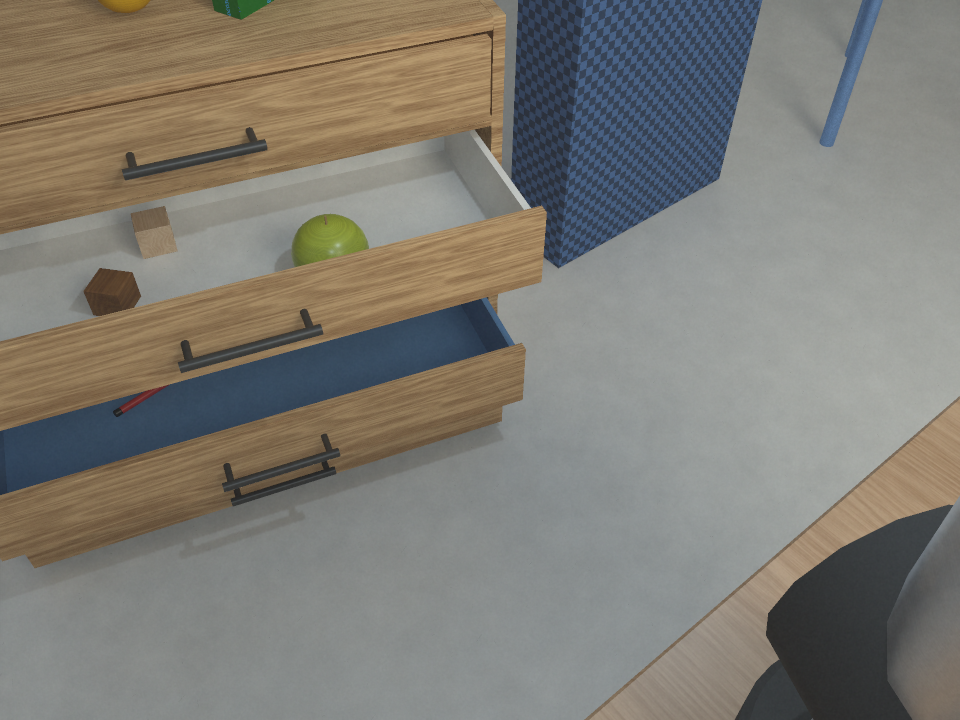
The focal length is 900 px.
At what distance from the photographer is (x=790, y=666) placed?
1.128ft

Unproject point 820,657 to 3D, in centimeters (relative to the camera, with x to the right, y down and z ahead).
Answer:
(12.1, 10.6, 32.2)

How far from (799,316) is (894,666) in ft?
4.113

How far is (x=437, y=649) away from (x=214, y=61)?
27.46 inches

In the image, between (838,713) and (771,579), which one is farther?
(771,579)

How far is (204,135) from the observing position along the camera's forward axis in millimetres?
886

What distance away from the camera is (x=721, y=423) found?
1.321 metres

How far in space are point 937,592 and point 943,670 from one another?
2.4 centimetres

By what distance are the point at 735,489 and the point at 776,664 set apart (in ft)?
2.806

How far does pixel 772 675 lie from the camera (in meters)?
0.408

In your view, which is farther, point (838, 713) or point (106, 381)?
point (106, 381)

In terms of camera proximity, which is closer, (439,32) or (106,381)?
(106,381)

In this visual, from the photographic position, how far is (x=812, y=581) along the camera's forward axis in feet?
1.073

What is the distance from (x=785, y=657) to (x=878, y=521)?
19.3 centimetres

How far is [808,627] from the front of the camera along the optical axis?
326mm

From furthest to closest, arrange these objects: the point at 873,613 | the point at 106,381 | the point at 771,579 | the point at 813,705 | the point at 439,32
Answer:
1. the point at 439,32
2. the point at 106,381
3. the point at 771,579
4. the point at 813,705
5. the point at 873,613

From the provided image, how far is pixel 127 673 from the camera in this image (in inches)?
41.66

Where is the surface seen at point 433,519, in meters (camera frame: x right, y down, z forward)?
(-0.062, 0.212, 1.205)

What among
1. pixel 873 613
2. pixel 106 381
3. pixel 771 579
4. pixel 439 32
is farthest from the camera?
pixel 439 32

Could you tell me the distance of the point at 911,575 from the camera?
29.8 centimetres

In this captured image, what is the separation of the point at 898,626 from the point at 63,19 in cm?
94.6

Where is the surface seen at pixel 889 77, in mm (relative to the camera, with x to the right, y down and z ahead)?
(901, -621, 1990)

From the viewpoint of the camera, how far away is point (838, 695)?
0.314m
